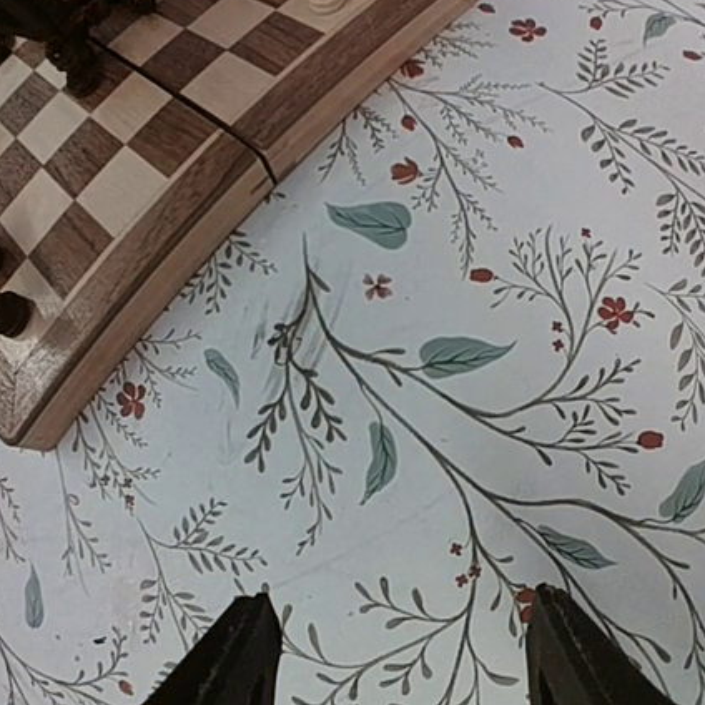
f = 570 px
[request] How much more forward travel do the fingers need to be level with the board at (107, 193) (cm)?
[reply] 13.8 cm
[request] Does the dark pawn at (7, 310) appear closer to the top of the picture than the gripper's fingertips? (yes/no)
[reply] Yes
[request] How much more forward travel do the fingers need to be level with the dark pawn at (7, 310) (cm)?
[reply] 10.0 cm
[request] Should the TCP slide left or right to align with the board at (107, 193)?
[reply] Left
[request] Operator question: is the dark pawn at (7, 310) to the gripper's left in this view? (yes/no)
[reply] Yes
